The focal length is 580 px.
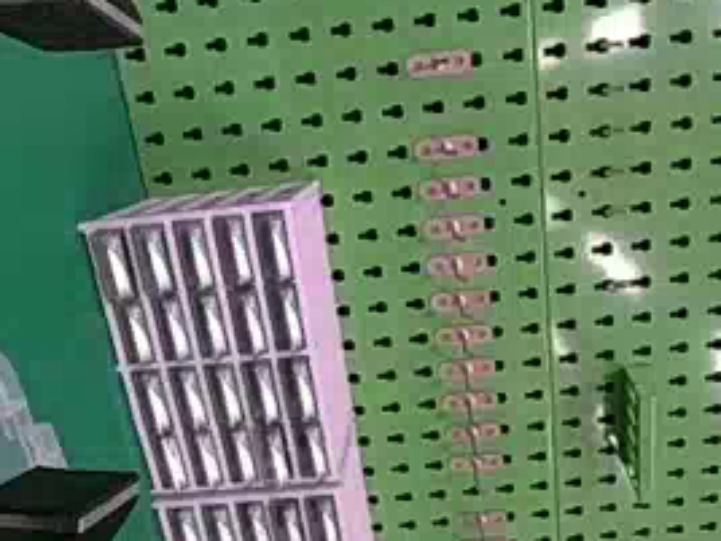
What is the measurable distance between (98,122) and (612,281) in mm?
655

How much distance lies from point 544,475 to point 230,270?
1.769 feet

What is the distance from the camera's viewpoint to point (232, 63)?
2.315 feet

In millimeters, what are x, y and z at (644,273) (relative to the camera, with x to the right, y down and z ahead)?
(370, 4, 722)

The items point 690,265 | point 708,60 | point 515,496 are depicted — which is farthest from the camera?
point 515,496

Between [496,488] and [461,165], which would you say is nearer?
[461,165]

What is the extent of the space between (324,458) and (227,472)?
115 mm

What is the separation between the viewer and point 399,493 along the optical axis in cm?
85.8

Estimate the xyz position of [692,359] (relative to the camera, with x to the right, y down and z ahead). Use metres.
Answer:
(0.452, 0.121, 0.750)

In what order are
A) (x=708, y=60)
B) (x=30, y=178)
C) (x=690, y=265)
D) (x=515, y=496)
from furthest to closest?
(x=515, y=496) > (x=690, y=265) > (x=708, y=60) > (x=30, y=178)

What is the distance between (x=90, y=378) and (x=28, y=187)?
20.0 centimetres

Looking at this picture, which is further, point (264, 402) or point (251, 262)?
point (264, 402)

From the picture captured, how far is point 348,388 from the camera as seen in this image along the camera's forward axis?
801 mm

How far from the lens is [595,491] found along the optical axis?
82.5 cm

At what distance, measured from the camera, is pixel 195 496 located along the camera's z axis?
0.705 metres

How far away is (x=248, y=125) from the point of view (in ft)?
2.379

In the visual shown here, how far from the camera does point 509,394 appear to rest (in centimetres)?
79.3

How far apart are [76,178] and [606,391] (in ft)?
2.320

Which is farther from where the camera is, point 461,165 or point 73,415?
point 461,165

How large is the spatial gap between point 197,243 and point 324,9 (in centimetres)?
30.9

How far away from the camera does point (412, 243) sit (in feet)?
2.449

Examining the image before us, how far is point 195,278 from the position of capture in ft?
2.072

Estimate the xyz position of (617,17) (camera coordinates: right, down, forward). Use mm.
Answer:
(298, -294, 638)
